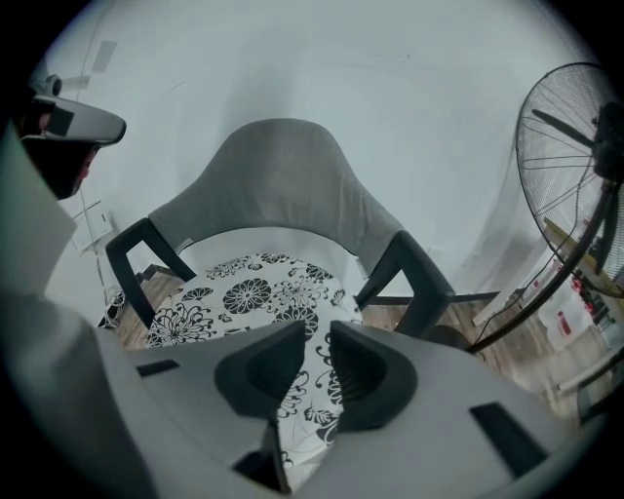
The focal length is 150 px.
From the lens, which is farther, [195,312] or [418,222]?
[418,222]

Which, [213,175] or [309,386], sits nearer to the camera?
[309,386]

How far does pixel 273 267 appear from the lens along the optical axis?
32.8cm

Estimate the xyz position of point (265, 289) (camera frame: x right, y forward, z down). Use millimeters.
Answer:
(-105, 290, 84)

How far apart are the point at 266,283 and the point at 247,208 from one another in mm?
206

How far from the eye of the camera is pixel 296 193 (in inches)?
13.65

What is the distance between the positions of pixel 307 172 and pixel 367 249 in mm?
220

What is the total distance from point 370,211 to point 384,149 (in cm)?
27.4

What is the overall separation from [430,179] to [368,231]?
0.373 metres

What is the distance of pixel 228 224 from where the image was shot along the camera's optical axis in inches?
14.20

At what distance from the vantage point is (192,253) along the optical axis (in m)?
0.590

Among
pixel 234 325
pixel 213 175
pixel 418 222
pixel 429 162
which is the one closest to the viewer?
pixel 234 325

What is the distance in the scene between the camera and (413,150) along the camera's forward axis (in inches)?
13.60

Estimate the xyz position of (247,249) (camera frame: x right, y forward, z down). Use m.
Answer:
(-0.285, 0.573, 0.003)

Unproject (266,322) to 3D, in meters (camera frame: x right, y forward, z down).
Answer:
(-0.090, 0.243, 0.132)

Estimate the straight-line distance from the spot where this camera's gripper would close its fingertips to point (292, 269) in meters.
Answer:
0.223

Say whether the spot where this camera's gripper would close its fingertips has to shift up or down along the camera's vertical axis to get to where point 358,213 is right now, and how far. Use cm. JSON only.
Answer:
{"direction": "up", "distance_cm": 12.0}

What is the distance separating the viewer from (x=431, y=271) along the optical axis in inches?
5.41

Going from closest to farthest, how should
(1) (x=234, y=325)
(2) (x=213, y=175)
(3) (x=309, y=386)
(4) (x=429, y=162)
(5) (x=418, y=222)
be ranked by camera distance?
(3) (x=309, y=386), (1) (x=234, y=325), (2) (x=213, y=175), (4) (x=429, y=162), (5) (x=418, y=222)

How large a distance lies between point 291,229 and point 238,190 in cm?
22.9

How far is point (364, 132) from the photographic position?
337 millimetres

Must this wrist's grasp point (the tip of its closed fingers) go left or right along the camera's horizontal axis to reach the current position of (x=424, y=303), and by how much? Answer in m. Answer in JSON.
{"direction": "right", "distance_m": 0.127}

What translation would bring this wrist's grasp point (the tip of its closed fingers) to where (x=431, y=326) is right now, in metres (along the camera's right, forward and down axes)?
(0.136, 0.023, 0.033)

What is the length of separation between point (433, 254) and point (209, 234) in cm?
83.8

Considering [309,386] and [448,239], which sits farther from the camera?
[448,239]

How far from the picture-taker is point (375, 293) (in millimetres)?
262

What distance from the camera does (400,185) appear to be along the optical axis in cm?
41.5
